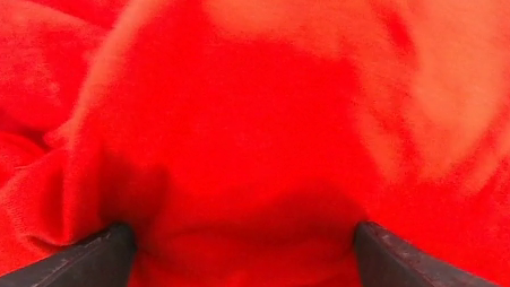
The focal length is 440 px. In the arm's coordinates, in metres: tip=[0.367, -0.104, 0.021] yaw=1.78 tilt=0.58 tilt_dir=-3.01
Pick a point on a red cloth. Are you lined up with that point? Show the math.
Red cloth: at (334, 66)
Where the gripper would land: (240, 230)
Gap right in the image ≈ 0.028 m
Gap up in the image ≈ 0.054 m
Image right, in the arm's axes = (cos(yaw), sin(yaw)) = (cos(1.78), sin(1.78)) = (-0.208, 0.978)
Image up, in the arm's axes = (-sin(yaw), cos(yaw)) = (-0.978, -0.208)
Move = gap right × image right + gap up × image up = 0.028 × (-0.208, 0.978) + 0.054 × (-0.978, -0.208) = (-0.059, 0.016) m
Target = tip + move = (0.367, -0.104) + (-0.059, 0.016) = (0.308, -0.088) m
Distance to move = √((-0.059)² + 0.016²) = 0.061 m
Lined up (within 0.02 m)? 0.061 ≥ 0.02, so no
